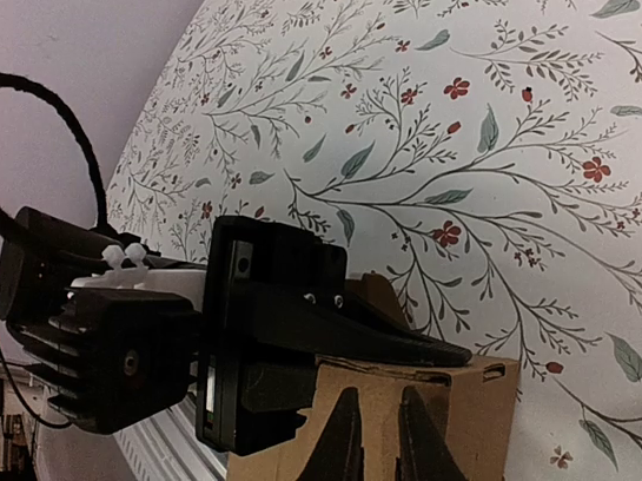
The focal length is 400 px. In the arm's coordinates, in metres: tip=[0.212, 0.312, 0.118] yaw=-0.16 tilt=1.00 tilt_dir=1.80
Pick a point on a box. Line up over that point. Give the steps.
Box: at (469, 401)
Where the gripper would land: (490, 385)
Gap right in the picture: about 0.012 m (measured parallel to the ground, though from here the point appears left of the landing spot)
Gap up in the picture: about -0.002 m
Picture right, in the arm's axes = (cos(yaw), sin(yaw)) = (cos(-0.16), sin(-0.16)) = (0.987, -0.159)
Picture up, in the arm's axes = (-sin(yaw), cos(yaw)) = (0.159, 0.987)
Move = gap right * picture right + gap up * picture up = 0.012 * (0.987, -0.159) + (-0.002) * (0.159, 0.987) = (0.012, -0.004) m
New position = tip + move = (0.212, 0.312) + (0.012, -0.004) = (0.224, 0.308) m
Distance to move = sqrt(0.012^2 + (-0.004)^2) = 0.013 m
Lined up before the move (within 0.02 m)? 0.013 < 0.02, so yes
